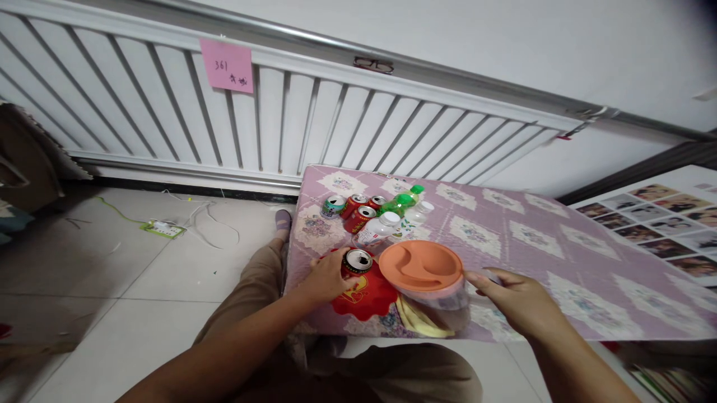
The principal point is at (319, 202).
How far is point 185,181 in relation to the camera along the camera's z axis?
3.386ft

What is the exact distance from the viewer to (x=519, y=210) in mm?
894

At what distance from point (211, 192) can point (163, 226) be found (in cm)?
38.6

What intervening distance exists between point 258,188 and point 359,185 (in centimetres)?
64.1

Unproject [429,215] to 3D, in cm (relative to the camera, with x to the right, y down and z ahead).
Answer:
(43.4, 6.9, 69.2)

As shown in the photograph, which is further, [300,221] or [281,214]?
[281,214]

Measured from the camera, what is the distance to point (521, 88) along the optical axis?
597mm

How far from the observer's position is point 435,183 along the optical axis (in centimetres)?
97.2

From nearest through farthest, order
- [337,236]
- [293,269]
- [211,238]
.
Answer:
1. [293,269]
2. [337,236]
3. [211,238]

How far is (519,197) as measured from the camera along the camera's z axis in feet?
3.364

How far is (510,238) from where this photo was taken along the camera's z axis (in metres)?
0.689

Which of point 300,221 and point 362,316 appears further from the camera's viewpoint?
point 300,221

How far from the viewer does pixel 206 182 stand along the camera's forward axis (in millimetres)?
1044

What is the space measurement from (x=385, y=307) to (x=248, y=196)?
109.2 centimetres

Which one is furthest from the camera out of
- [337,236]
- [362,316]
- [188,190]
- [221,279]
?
[188,190]

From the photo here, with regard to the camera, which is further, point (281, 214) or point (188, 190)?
point (188, 190)

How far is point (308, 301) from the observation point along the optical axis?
294 millimetres

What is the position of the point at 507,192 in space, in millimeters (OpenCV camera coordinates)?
(1122, -78, 1050)

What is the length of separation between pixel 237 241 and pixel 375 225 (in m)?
0.816

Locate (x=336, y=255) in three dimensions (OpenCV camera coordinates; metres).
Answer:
(0.036, 0.147, 0.369)

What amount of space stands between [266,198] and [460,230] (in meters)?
1.085

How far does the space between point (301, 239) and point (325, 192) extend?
285mm

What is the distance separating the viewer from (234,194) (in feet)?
3.838
